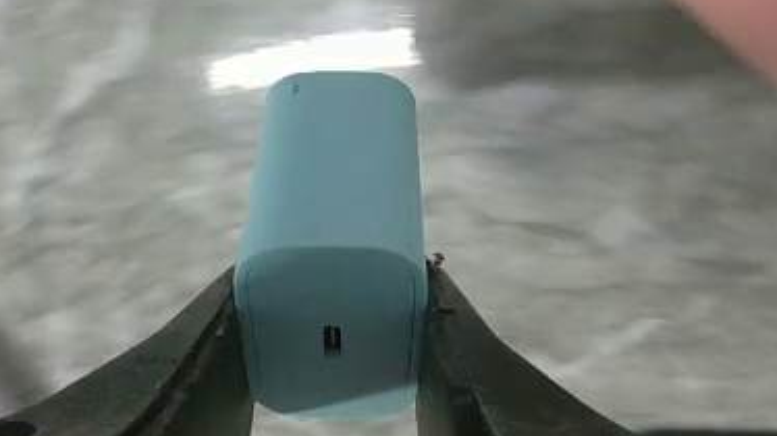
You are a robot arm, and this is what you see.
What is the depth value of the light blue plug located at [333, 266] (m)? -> That's 0.121 meters.
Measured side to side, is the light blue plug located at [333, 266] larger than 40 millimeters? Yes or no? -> no
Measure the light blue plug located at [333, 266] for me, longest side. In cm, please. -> Somewhere around 6.0 centimeters.
